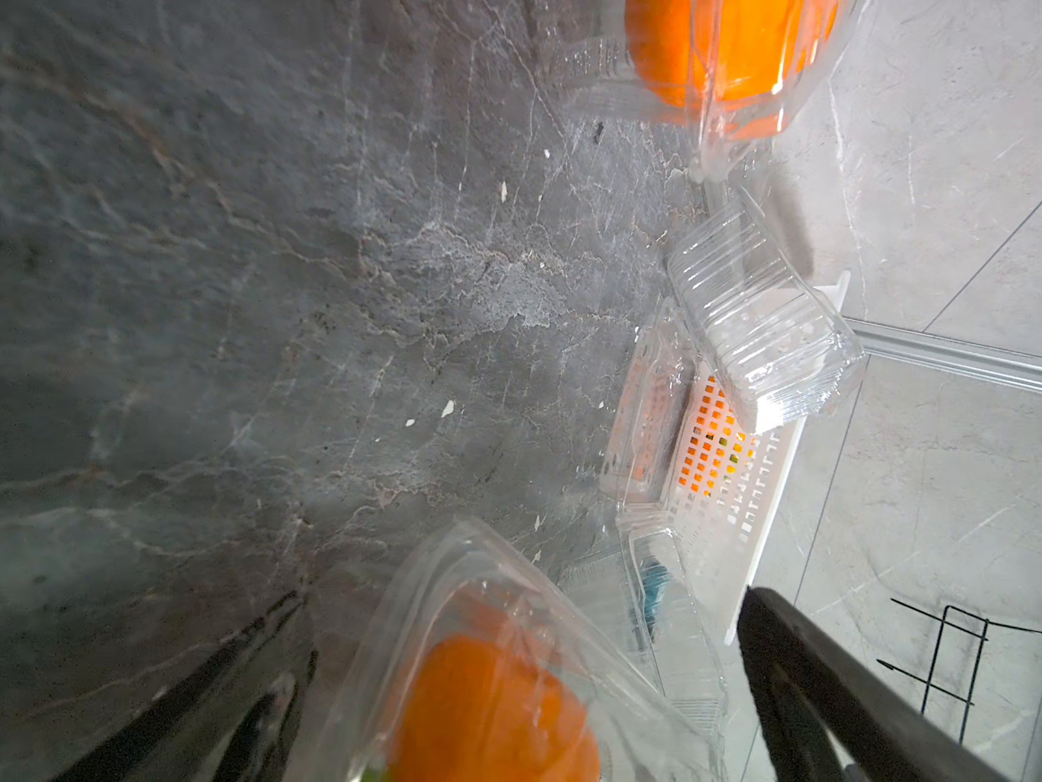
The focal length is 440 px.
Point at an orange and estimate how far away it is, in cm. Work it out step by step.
Location: (673, 36)
Edges: (630, 54), (816, 54)
Apparent span = 816 - 630 = 186 px
Physical span ≈ 5.3 cm
Depth = focal length · physical span / apparent span = 440 · 5.3 / 186 = 12.5 cm
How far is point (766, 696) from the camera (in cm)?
8.8
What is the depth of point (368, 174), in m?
0.101
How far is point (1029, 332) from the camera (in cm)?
52.2
